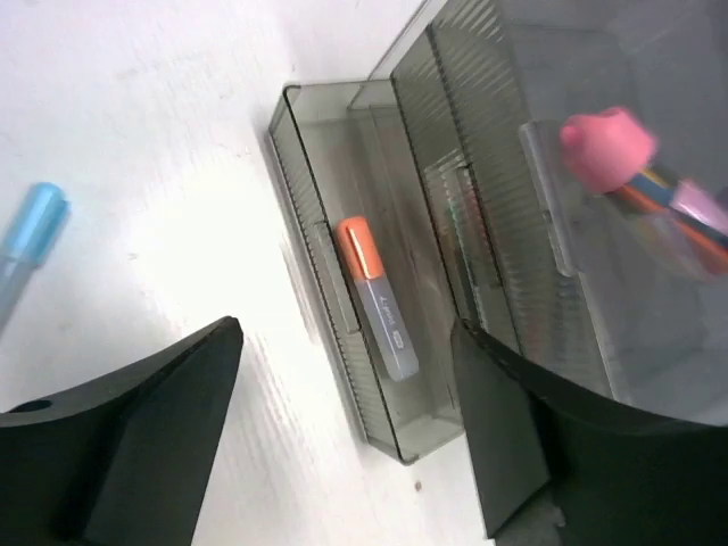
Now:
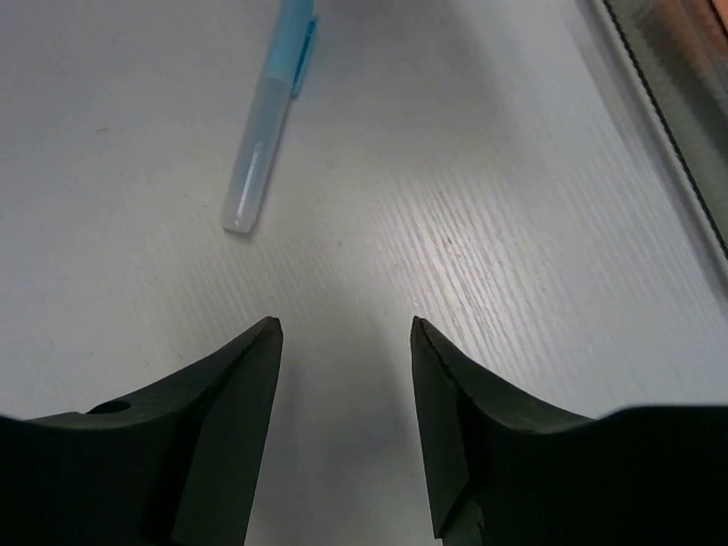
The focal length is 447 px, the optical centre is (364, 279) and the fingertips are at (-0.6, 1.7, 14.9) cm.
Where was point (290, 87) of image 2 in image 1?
[30, 262]
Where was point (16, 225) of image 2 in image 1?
out of view
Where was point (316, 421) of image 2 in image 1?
out of view
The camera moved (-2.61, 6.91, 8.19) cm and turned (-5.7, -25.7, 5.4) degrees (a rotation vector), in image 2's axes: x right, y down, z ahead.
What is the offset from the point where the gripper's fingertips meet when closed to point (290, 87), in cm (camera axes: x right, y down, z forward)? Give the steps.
Match in image 1: (30, 262)
Lens distortion: small
With the camera's turn undone = (30, 262) rotated by (5.7, 25.7, -5.4) degrees = (274, 241)
Disparity in y = 241 - 87 = 154 px
Pixels from centre = 241 - 279 = -38 px
Depth = (focal length · move down - pixels from centre · move ahead) / disparity = (447 · 6.91 - (-38) · 8.19) / 154 = (3088.77 - (-311.22)) / 154 = 3399.99 / 154 = 22.1 cm
Right of the camera = (x - centre x) · depth / focal length = (290 - 364) · 22.1 / 447 = -3.7 cm
Down from the camera = (y - centre y) · depth / focal length = (87 - 279) · 22.1 / 447 = -9.5 cm
From the fingertips = (right, down, depth) - fingertips = (-3.7, -9.5, 22.1) - (-0.6, 1.7, 14.9) = (-3.1, -11.2, 7.2) cm
Between the fingers? no
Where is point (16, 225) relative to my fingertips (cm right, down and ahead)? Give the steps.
Match in image 1: out of view, so can't triangulate
Depth ≈ 23.0 cm
Right of the camera ≈ -18.2 cm
Down from the camera ≈ -2.8 cm
From the fingertips = (right, down, depth) - fingertips = (-18.2, -2.8, 23.0) - (-0.6, 1.7, 14.9) = (-17.6, -4.5, 8.1) cm
Between the fingers? no
